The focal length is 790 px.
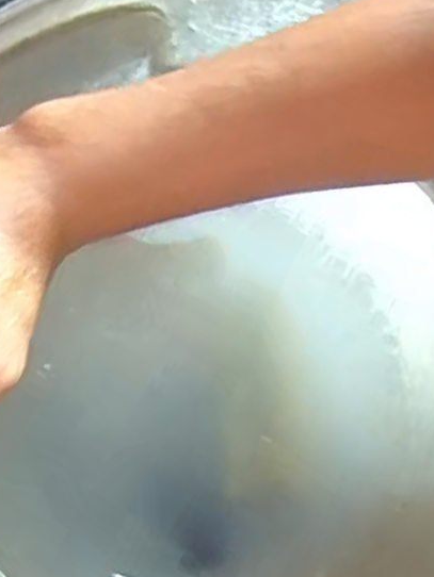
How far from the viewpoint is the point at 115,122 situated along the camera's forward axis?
27.7 cm

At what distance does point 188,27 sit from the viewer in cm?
38.1

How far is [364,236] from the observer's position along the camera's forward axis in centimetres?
49.2

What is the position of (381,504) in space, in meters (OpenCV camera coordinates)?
(0.094, 0.124, 0.496)

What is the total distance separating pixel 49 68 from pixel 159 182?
117mm

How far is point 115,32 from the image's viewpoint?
0.363 m

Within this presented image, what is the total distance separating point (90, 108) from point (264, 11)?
0.127 meters

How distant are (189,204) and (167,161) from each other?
20 millimetres

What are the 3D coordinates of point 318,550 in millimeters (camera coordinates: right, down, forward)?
(59, 155, 505)

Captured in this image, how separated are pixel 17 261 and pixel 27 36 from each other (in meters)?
0.124

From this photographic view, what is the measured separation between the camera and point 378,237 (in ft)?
1.591

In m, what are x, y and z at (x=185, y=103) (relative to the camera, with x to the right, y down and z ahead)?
(-0.011, -0.066, 0.279)

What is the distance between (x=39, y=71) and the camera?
1.166 ft

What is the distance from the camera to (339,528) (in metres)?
0.505

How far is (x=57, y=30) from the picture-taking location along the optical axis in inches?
13.52

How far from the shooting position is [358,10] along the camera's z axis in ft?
0.942

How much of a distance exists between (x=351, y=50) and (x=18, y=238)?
5.21 inches

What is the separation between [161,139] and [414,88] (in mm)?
87
